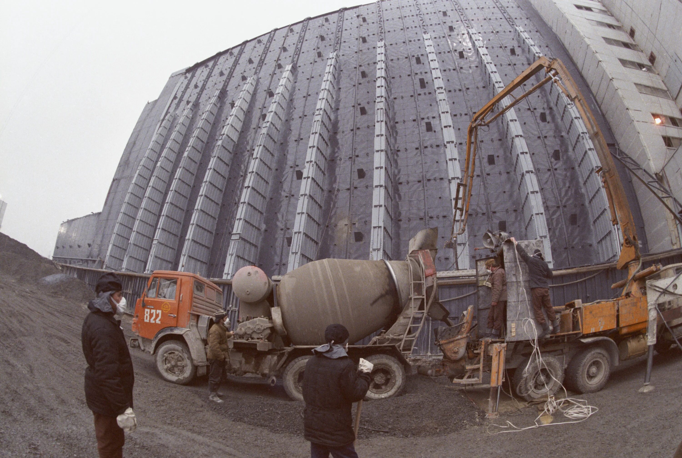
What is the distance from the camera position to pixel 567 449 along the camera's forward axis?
4.75 meters

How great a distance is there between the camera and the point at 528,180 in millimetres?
16578

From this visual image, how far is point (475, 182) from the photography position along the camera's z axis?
19328mm

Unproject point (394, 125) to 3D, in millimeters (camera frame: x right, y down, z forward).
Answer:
(3405, -6586, 22547)

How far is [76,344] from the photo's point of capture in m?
9.32

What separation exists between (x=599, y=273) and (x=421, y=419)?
35.4ft

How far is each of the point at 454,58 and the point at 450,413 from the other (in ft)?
80.8

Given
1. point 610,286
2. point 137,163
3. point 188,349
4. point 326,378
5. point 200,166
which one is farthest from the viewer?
point 137,163

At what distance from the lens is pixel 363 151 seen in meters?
21.9

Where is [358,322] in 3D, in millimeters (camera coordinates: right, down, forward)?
(425, 2250, 8547)

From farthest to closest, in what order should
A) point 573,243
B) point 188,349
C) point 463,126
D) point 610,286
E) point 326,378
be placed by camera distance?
1. point 463,126
2. point 573,243
3. point 610,286
4. point 188,349
5. point 326,378

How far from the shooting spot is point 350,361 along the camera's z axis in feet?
9.51

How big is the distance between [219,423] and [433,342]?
369 inches

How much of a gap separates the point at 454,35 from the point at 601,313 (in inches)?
993

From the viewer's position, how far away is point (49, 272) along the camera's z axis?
19.0m

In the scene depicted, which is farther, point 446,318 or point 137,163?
point 137,163

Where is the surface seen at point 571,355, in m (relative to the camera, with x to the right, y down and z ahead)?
(4.84, 2.66, 7.43)

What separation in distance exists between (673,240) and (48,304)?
2472 cm

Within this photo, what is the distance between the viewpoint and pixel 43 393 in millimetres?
5496

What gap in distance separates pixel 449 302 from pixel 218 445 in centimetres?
1039

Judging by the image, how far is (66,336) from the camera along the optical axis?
9.79 m

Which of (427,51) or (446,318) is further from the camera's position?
(427,51)

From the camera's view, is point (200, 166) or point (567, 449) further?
point (200, 166)
